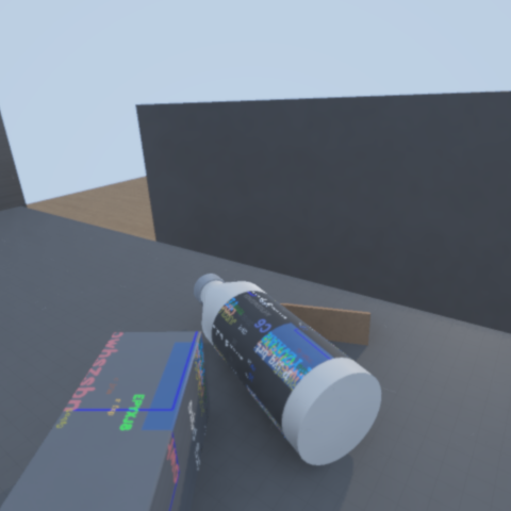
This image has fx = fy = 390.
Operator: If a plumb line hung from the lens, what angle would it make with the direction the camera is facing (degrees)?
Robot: 67
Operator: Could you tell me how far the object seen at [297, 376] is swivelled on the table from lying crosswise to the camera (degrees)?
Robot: 61
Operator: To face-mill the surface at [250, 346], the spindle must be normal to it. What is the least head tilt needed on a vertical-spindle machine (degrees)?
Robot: 49
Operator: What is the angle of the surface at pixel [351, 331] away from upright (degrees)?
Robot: 0
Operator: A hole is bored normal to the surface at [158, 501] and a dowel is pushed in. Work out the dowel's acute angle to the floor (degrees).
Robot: 1
